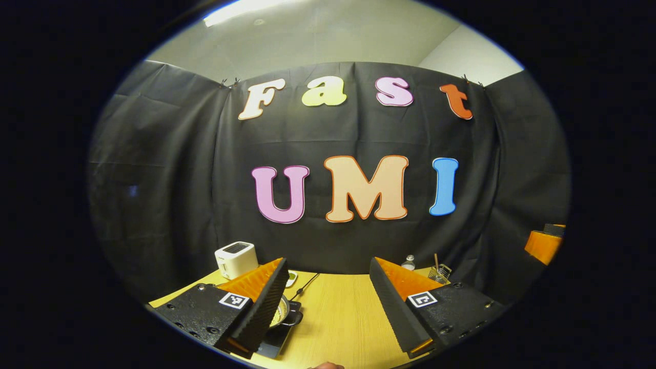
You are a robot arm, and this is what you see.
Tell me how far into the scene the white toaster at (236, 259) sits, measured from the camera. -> 58 cm.
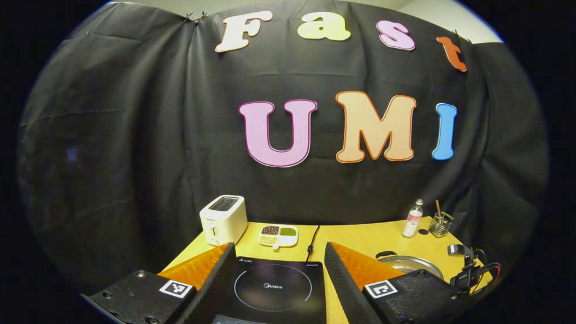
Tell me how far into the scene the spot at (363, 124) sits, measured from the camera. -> 63 cm.
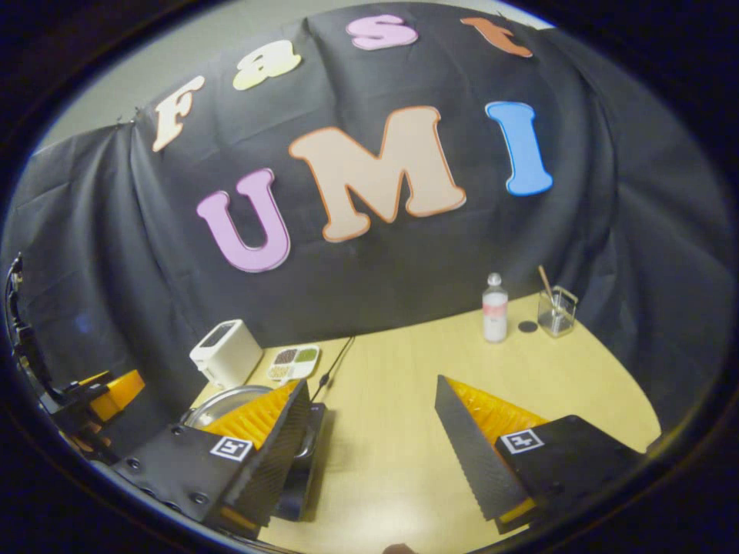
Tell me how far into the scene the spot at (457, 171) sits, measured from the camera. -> 54 cm.
